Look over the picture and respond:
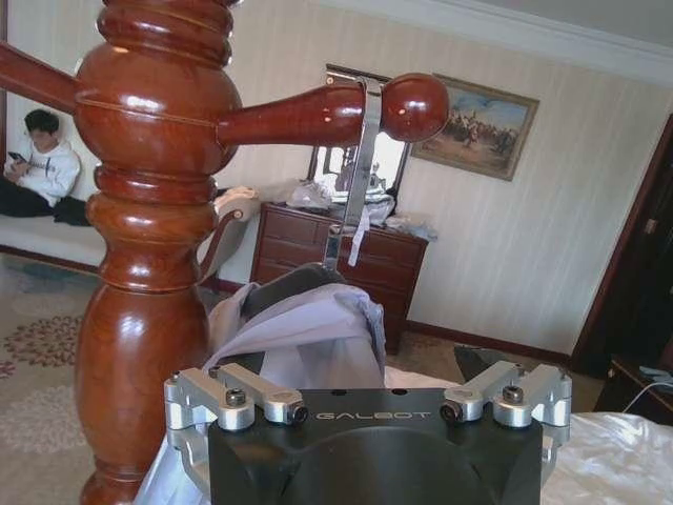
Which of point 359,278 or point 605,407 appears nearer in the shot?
point 605,407

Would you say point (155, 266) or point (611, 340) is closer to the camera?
point (155, 266)

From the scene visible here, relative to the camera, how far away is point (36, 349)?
2186 mm

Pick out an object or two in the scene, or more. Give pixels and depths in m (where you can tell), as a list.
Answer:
- black clothes hanger (282, 290)
- red wooden coat stand (147, 241): 0.227 m

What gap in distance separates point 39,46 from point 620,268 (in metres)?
4.798

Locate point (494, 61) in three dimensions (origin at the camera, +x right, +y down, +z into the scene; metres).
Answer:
(1.147, -1.445, 3.027)

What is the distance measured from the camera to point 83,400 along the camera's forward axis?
250 millimetres

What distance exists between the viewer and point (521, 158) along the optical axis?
10.470 feet

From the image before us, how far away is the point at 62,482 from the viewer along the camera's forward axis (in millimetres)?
1495

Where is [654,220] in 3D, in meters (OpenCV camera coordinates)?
(2.393, -0.286, 3.115)

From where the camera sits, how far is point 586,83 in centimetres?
304.8

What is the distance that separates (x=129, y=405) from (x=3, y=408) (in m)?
2.087

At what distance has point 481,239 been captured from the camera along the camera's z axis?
3.364 m

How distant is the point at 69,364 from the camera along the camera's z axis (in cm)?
212.1

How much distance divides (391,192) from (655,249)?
2058 millimetres

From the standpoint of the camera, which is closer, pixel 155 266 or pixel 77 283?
pixel 155 266

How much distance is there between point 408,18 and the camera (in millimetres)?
2973

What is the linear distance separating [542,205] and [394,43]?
1.688 m
